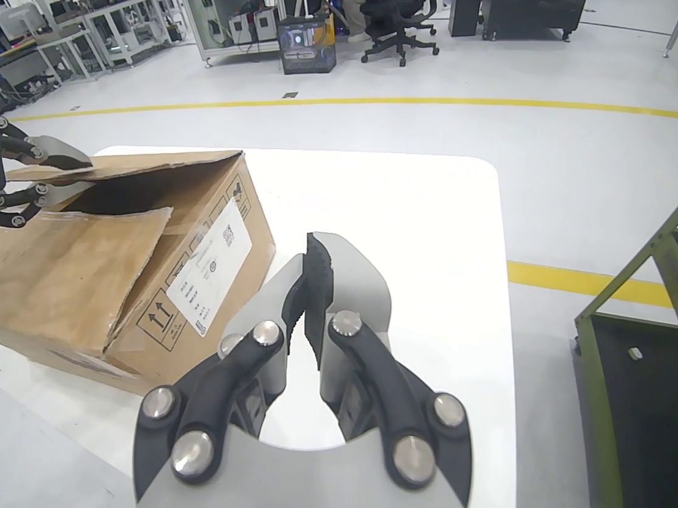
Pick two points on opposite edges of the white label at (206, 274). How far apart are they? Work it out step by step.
Physical size ≈ 12.1 cm
Edges: (184, 315), (240, 213)
Size in pixels = √((240 - 184)² + (315 - 213)²) = 116 px
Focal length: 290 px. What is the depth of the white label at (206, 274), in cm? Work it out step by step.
Distance from the camera = focal length × physical size / size in pixels = 290 × 12.1 / 116 = 30.2 cm
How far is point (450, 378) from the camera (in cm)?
28.9
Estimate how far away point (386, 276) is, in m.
0.381
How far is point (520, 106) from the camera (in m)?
1.724
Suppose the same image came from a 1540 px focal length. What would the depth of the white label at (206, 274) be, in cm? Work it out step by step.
Distance from the camera = focal length × physical size / size in pixels = 1540 × 12.1 / 116 = 160.6 cm
